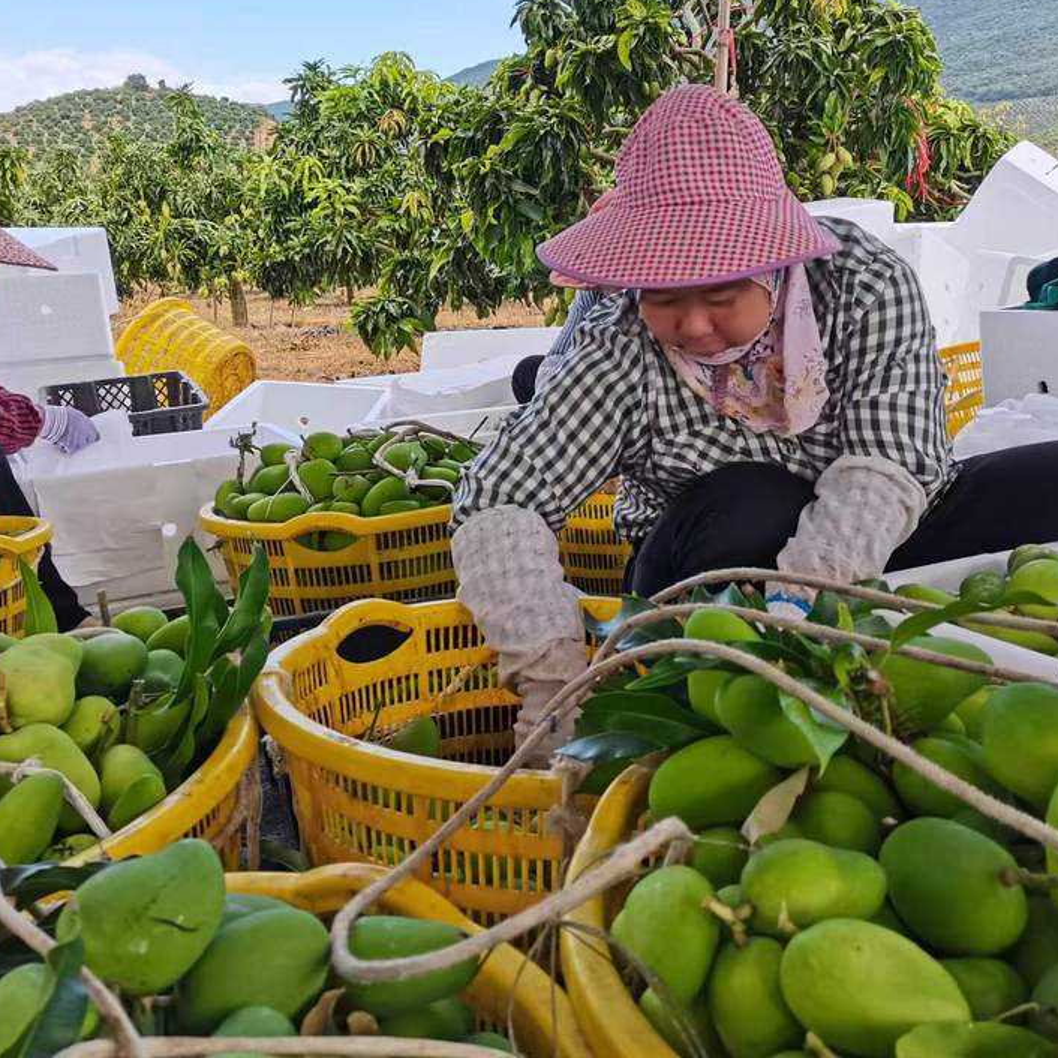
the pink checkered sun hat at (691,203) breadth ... 32 centimetres
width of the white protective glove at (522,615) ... 12 centimetres
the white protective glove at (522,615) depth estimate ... 182 centimetres
